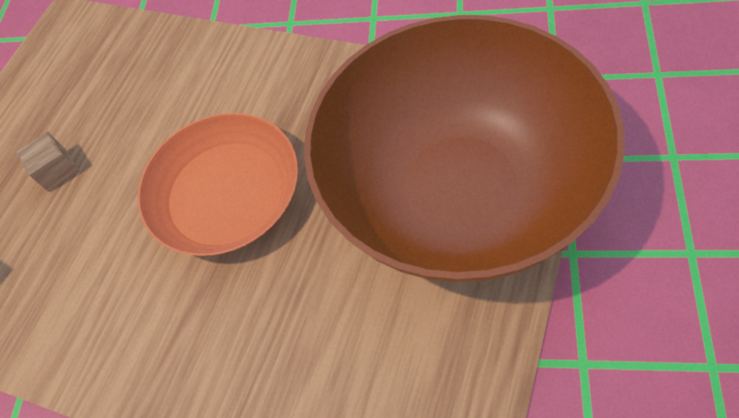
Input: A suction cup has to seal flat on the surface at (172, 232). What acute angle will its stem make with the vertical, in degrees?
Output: approximately 45 degrees
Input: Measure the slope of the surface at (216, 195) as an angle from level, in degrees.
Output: approximately 0 degrees
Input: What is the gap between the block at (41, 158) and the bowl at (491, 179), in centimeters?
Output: approximately 15.4 centimetres
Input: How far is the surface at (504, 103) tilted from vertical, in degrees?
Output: approximately 45 degrees
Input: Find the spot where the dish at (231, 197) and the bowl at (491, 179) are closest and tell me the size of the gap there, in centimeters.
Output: approximately 2.3 centimetres
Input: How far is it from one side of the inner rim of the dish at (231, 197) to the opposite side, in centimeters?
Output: approximately 8.6 centimetres
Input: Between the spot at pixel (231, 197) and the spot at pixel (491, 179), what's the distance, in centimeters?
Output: approximately 14.1 centimetres
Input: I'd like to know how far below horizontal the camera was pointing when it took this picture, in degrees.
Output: approximately 61 degrees
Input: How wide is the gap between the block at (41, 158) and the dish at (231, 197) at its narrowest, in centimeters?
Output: approximately 5.3 centimetres
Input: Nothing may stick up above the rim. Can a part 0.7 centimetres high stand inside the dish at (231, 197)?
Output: yep
